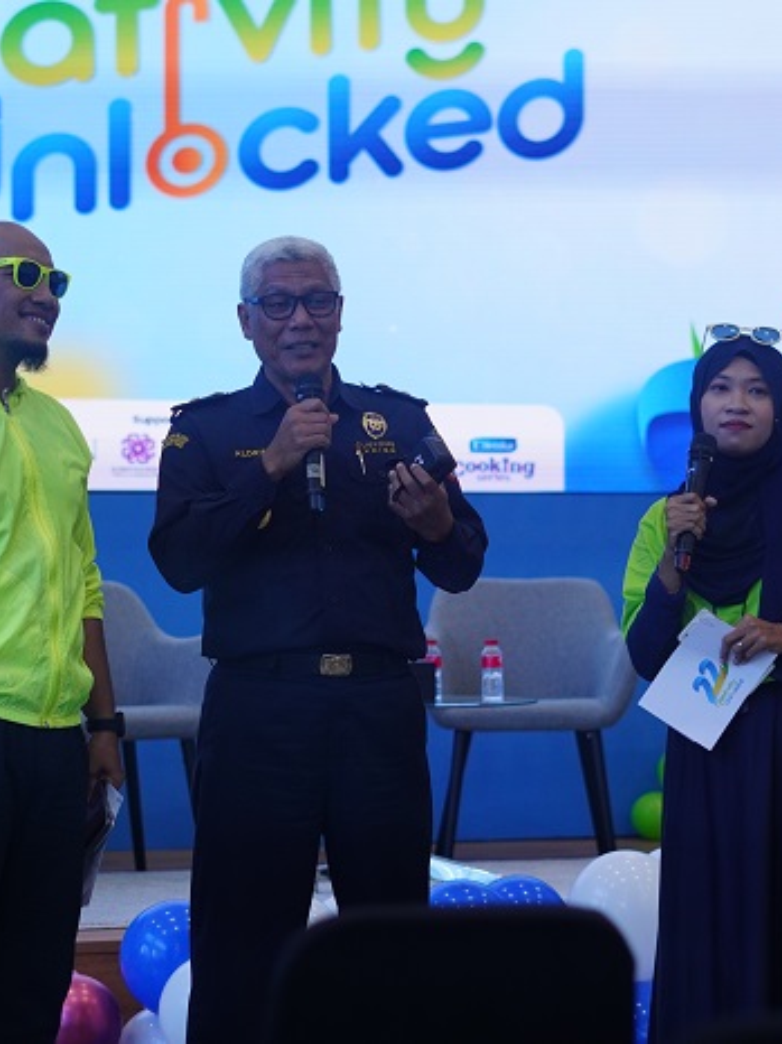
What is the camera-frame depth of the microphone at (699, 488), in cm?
568.0
